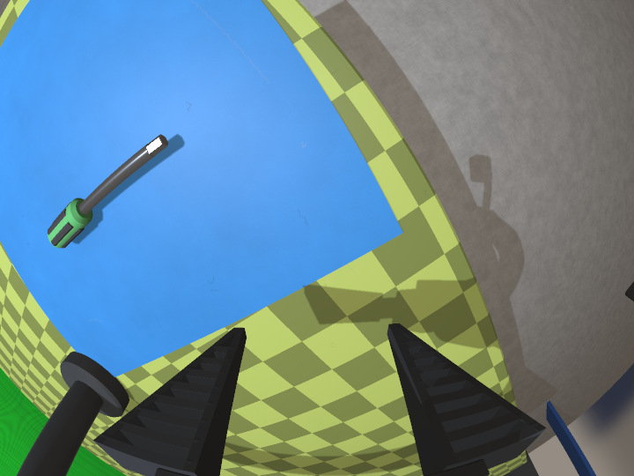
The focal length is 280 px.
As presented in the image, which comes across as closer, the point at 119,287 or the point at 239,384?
the point at 119,287

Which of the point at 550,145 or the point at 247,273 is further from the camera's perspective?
the point at 550,145

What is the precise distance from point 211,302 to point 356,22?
89.7 cm

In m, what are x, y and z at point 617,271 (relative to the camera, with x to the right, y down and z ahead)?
(2.031, 0.223, 1.049)

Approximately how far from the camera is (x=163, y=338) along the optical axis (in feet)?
0.599

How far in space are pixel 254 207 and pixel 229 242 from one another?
0.088 feet

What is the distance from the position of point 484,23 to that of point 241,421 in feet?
4.068

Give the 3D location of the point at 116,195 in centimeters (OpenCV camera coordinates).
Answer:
(-12.8, -2.7, 14.2)

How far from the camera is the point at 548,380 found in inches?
54.14

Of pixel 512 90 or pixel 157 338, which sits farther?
pixel 512 90

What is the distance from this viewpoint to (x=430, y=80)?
741 millimetres

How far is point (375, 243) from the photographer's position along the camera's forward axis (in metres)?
0.156

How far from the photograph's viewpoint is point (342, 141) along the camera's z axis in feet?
0.445

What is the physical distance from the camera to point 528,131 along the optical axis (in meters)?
0.787

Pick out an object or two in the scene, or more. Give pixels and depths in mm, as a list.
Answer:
- screwdriver [82,209]: 130 mm

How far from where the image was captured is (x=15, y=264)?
0.526 feet

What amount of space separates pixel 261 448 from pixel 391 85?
926mm

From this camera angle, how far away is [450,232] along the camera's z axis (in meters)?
0.156
